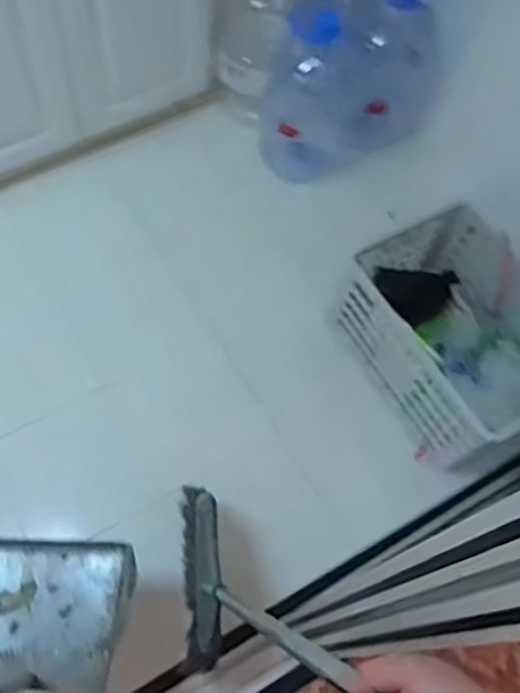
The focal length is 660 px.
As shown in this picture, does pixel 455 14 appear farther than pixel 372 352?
Yes

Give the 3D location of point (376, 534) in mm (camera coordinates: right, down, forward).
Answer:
(257, 424, 1545)

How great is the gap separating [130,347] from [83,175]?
616 millimetres

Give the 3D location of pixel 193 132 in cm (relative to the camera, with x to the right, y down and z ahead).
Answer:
(-20.4, -64.5, 194.6)

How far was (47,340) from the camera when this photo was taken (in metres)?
1.685

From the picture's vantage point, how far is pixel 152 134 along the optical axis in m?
1.945

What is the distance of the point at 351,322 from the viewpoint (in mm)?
1538

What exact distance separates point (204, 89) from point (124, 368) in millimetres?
804

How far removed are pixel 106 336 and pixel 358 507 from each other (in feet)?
2.466

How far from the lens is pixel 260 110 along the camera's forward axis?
1.847 meters

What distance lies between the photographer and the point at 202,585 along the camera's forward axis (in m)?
1.078

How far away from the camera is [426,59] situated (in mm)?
1723

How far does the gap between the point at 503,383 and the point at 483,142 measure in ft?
2.026

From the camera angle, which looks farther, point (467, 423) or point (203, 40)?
point (203, 40)

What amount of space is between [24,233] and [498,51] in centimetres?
133.4

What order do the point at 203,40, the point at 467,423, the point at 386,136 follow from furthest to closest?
the point at 386,136
the point at 203,40
the point at 467,423

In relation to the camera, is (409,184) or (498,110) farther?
(409,184)

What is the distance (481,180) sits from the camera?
1.690m

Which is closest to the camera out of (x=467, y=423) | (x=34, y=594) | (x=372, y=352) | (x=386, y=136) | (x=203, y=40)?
(x=34, y=594)

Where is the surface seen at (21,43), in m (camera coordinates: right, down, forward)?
(-0.527, -0.668, 1.379)

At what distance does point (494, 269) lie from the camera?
1516 mm

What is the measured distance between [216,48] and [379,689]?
1610 mm

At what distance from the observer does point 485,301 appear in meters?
1.571
